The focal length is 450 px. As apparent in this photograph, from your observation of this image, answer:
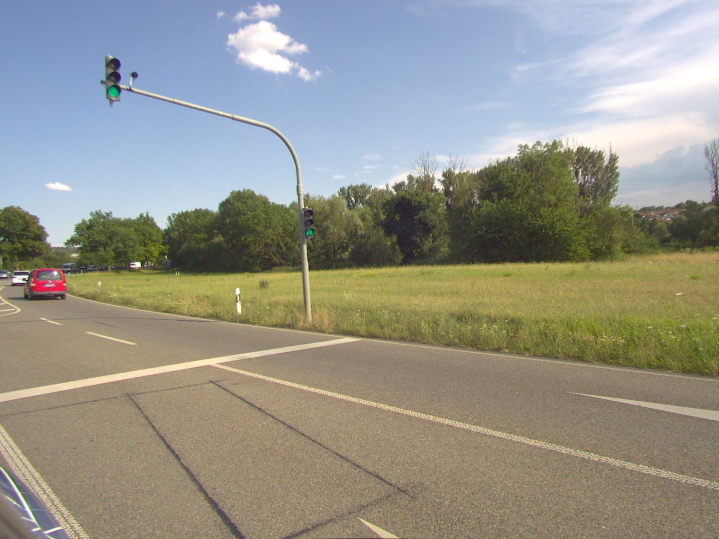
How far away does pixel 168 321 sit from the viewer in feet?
49.0

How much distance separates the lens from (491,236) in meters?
49.2

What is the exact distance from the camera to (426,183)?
78.1 m

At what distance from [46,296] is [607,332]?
28.1 meters

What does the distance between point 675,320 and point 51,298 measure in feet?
98.0

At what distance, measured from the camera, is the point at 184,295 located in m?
21.1

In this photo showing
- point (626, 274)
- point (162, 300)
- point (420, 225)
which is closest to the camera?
point (626, 274)

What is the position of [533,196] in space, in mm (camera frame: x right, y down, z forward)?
(19164, -7768, 48691)

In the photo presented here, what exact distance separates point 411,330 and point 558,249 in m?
40.5

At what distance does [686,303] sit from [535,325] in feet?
12.8

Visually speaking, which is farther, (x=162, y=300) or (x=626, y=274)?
(x=162, y=300)

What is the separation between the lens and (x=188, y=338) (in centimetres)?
1057

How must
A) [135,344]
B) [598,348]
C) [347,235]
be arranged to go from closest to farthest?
[598,348] < [135,344] < [347,235]

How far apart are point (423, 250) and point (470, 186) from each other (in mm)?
12195

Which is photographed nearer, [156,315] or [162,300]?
[156,315]

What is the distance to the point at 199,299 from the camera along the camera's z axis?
66.8ft

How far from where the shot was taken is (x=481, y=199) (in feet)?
184

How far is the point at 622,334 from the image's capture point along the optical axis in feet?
24.2

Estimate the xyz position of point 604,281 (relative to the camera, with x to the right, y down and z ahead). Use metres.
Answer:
(8.21, 0.38, 14.80)

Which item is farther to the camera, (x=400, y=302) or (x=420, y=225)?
(x=420, y=225)

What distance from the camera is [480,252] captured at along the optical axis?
171 feet

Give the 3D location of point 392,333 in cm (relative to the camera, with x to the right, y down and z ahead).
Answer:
(76, 141, 1012)

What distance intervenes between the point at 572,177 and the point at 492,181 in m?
10.1
